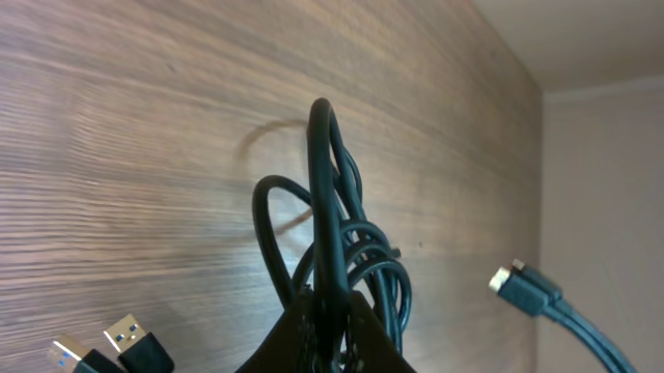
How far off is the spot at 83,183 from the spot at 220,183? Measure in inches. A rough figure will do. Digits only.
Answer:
3
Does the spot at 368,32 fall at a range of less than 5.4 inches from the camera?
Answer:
no
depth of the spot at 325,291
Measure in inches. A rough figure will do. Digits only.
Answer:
3
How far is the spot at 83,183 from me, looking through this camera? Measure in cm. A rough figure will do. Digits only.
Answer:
17
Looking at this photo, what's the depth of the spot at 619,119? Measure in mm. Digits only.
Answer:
730
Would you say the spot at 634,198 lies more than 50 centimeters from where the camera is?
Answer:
yes
